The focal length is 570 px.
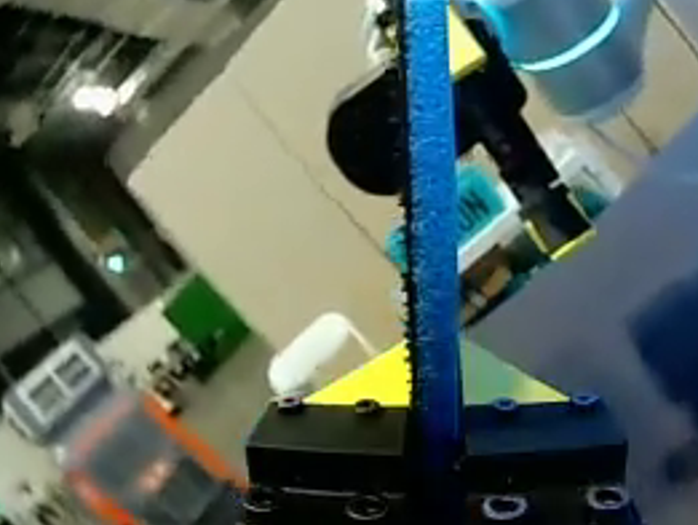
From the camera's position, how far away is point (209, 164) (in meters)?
2.645

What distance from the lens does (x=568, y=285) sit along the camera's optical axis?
2.935 feet

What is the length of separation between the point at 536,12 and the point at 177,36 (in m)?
7.205

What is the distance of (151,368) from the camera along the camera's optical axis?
24.881 ft

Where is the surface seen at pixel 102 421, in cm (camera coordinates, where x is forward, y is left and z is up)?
(291.2, 139.1, -95.3)

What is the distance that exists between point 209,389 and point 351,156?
7.585 m

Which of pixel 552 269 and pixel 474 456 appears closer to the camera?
pixel 474 456

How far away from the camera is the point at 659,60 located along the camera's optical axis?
1857 mm

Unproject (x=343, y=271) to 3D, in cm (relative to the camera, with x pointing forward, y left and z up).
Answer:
(267.3, 2.6, -4.5)

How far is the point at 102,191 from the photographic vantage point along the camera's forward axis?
300.35 inches

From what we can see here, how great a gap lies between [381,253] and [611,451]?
2.523m

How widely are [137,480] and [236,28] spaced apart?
5993 mm

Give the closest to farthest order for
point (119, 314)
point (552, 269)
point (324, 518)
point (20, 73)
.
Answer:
1. point (324, 518)
2. point (552, 269)
3. point (20, 73)
4. point (119, 314)

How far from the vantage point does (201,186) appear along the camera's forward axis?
2691 mm

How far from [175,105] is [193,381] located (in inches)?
150.28

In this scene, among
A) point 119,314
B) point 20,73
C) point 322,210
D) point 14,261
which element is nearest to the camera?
point 322,210

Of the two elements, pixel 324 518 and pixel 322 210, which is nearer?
pixel 324 518

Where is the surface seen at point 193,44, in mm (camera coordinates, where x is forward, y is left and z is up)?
(6964, 2153, 2776)

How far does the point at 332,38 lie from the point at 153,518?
266.5cm

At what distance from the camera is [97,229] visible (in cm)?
771.3

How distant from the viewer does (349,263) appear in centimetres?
265.1

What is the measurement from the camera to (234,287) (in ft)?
9.238

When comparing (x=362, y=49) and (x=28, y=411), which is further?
(x=28, y=411)
